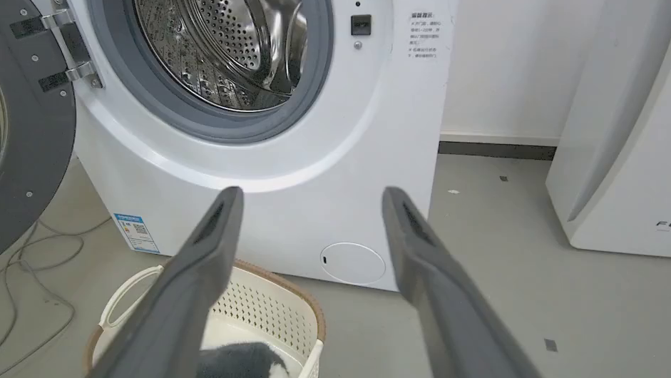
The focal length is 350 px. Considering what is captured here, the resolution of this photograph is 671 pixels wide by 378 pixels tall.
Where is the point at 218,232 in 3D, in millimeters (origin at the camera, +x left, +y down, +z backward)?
(31, 11, -91)

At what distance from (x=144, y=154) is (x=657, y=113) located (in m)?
0.785

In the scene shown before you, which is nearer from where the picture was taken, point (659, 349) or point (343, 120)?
point (343, 120)

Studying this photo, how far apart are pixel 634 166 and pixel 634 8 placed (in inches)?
9.41

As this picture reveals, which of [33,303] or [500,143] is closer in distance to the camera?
[33,303]

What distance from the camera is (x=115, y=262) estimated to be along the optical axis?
76.4 centimetres

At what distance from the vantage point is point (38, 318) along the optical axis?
2.149 ft

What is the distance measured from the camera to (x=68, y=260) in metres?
0.773

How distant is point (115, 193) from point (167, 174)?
154mm

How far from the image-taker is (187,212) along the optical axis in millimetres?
621

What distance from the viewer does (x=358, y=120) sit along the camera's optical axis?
45.9cm

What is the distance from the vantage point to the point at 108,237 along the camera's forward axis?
0.827 m

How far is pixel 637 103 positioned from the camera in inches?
21.87

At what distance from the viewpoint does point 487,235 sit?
784 millimetres

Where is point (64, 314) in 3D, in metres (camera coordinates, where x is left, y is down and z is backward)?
(0.547, 0.256, -0.659)

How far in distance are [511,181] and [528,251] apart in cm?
23.9

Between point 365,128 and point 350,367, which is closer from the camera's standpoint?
point 365,128

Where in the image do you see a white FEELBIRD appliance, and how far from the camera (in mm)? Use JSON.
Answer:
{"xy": [657, 102], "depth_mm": 509}
